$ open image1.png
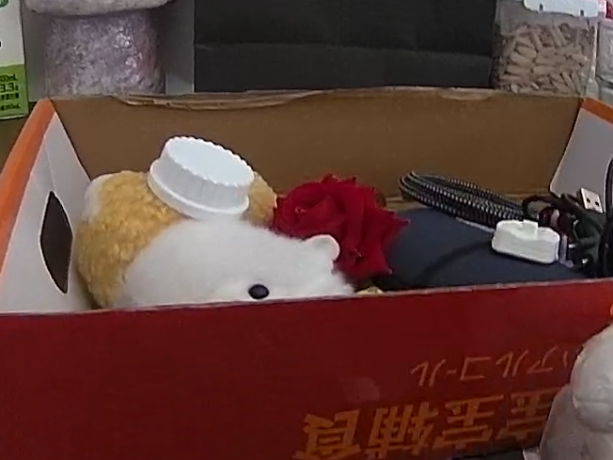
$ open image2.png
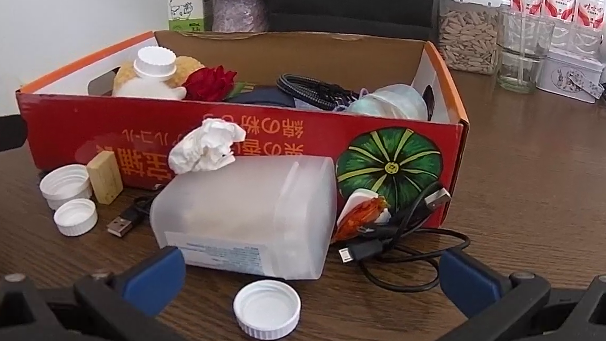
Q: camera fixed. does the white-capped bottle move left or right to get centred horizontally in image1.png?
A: right
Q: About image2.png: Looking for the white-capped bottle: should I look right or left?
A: right
